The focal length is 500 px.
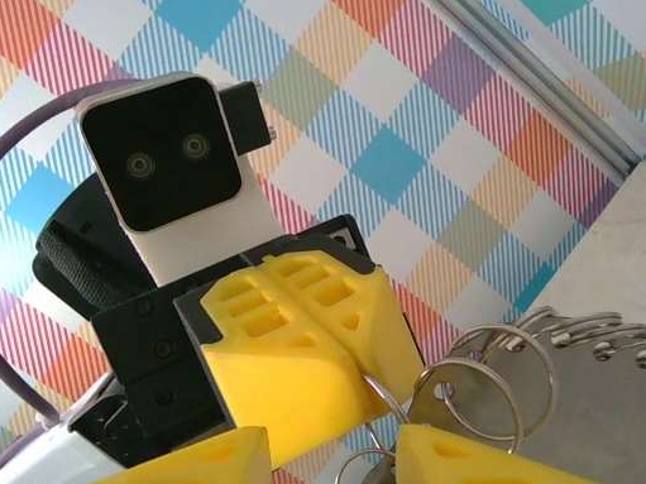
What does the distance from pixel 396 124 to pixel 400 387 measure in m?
0.69

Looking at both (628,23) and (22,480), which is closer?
(22,480)

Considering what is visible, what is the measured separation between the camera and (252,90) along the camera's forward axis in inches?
6.73

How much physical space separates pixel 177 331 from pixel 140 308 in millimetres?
14

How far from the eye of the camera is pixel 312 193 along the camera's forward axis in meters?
0.75

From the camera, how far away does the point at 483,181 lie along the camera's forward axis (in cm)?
78.6

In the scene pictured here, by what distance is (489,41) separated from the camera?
74.6 cm

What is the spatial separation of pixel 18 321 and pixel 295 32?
57.6 cm

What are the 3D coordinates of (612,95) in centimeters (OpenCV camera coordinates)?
(41.2, -20.8, 70.9)

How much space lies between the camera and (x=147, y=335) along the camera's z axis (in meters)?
0.16

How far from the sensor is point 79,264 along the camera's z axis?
227 mm

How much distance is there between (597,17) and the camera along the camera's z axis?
607mm

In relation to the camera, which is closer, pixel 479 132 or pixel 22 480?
pixel 22 480

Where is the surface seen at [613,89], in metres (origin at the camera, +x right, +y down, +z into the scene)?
(0.406, -0.213, 0.697)

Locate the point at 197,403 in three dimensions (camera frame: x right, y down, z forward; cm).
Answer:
(-4.3, 5.6, 16.8)

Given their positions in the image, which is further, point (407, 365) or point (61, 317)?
point (61, 317)

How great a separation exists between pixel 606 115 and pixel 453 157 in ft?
0.78

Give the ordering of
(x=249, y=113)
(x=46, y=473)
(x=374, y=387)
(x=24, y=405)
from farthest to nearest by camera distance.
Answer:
1. (x=24, y=405)
2. (x=46, y=473)
3. (x=249, y=113)
4. (x=374, y=387)

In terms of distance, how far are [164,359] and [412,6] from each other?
72.4 cm

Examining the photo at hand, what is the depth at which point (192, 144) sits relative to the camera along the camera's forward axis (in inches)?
6.47

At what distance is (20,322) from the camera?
0.70 meters

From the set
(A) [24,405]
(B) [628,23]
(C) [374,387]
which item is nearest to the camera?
(C) [374,387]

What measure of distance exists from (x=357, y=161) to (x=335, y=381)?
672 mm
